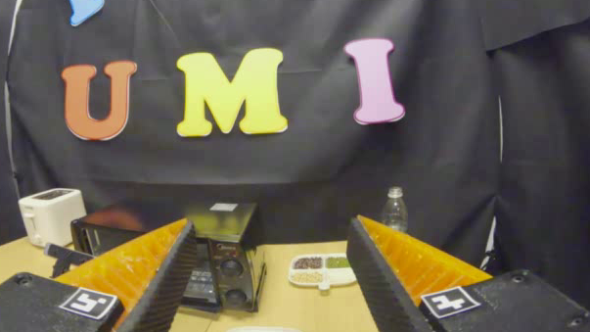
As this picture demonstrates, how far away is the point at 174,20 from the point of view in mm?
900

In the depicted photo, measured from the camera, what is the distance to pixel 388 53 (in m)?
0.921

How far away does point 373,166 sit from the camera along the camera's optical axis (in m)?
0.978

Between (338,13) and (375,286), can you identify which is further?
(338,13)

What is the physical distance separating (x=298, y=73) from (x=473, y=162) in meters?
0.690

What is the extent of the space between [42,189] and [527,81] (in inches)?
70.47

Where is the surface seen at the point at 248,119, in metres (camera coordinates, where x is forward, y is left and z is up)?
(0.961, 0.147, 0.161)

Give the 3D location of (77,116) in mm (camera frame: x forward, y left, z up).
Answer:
(918, 781, 163)

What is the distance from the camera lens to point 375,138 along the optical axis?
96.6 cm

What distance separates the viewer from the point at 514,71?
78.8cm

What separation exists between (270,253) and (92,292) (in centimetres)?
79.2

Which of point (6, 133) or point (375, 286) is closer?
point (375, 286)

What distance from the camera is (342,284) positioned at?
2.072 feet

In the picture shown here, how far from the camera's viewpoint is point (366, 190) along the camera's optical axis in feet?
3.241

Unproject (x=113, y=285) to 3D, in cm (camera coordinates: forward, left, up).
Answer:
(9.0, 6.1, -5.2)

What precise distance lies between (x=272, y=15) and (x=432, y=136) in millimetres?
709

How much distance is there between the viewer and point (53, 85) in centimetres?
89.2

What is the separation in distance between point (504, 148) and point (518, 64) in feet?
1.058

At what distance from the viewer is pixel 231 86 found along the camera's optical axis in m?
0.948

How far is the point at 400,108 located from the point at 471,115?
26.8cm
